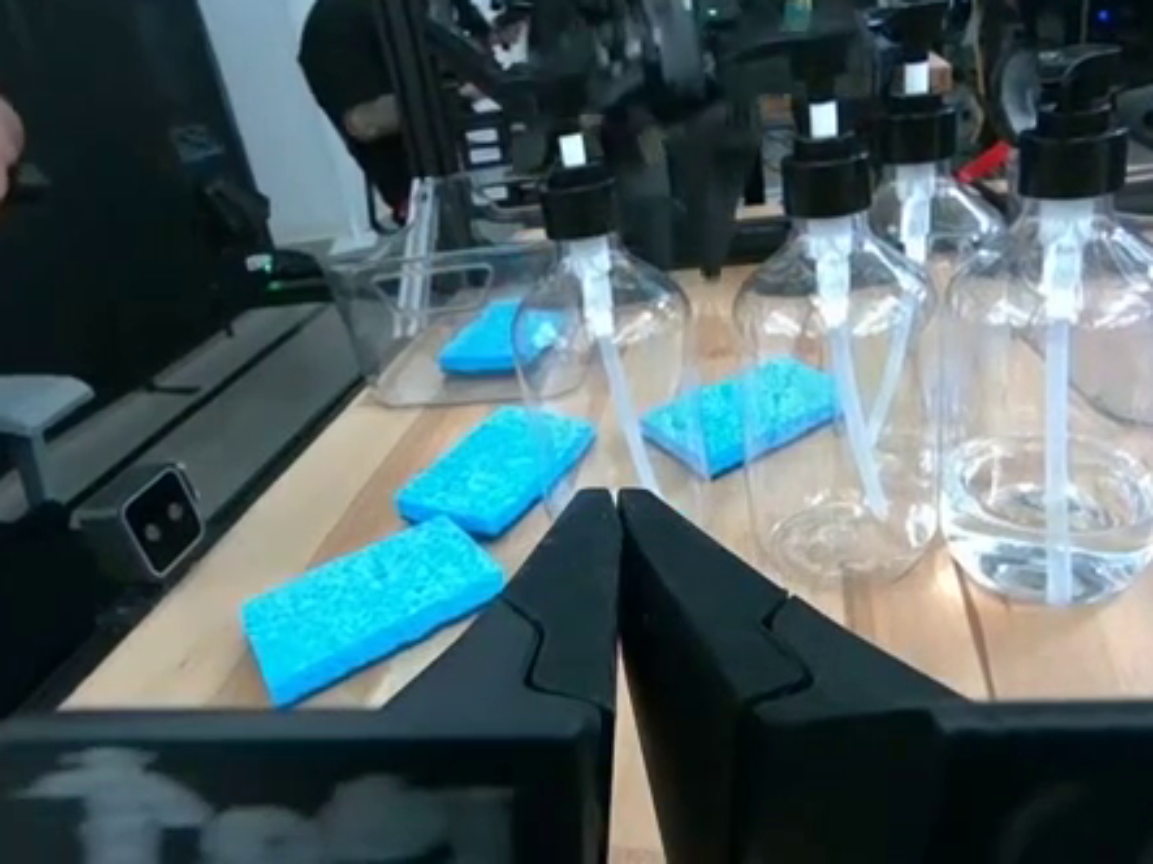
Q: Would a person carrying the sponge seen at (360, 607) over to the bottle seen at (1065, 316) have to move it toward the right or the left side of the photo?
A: right
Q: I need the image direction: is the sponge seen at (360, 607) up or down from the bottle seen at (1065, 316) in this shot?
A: down
